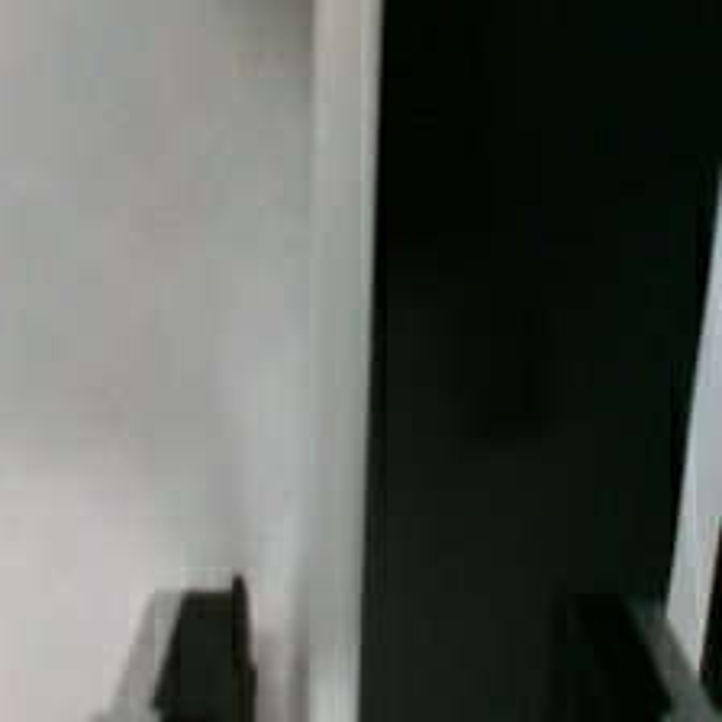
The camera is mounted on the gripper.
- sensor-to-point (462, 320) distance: 9.3 centimeters
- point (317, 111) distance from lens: 8.1 centimeters
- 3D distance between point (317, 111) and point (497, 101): 3.1 centimeters
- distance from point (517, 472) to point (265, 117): 6.1 centimeters
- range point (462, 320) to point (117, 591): 6.7 centimeters
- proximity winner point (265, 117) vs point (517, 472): point (265, 117)
